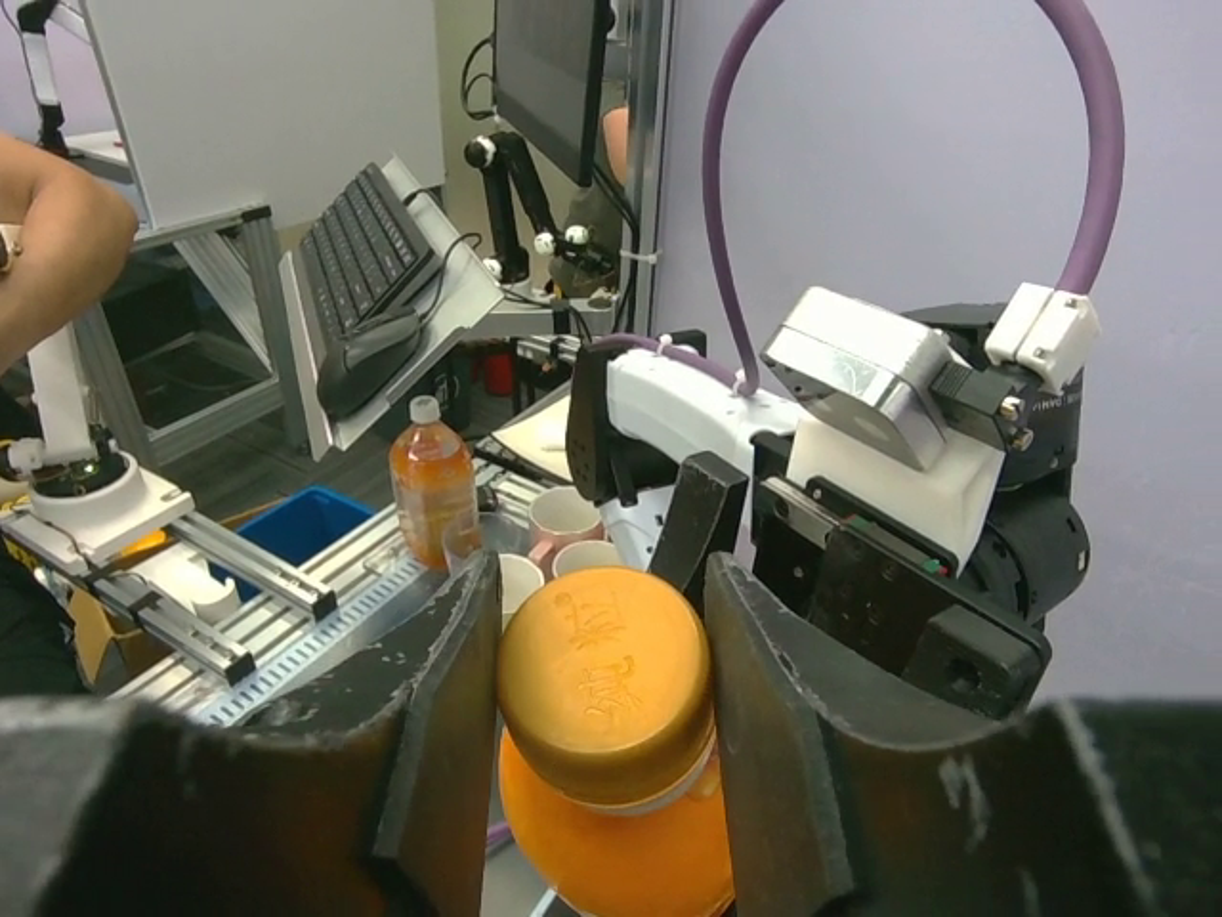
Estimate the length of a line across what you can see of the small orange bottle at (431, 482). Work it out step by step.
True span: about 8.9 cm
Edges: (395, 488), (474, 475)
Apparent span = sqrt((474 - 395)^2 + (488 - 475)^2) = 80 px
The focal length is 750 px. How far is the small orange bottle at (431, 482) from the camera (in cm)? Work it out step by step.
Depth = focal length * true span / apparent span = 750 * 8.9 / 80 = 83.4 cm
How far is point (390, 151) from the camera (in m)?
2.430
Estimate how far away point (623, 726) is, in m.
0.114
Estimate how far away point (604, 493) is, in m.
0.543
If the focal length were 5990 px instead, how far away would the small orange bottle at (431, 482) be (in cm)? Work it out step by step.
Depth = focal length * true span / apparent span = 5990 * 8.9 / 80 = 666.4 cm
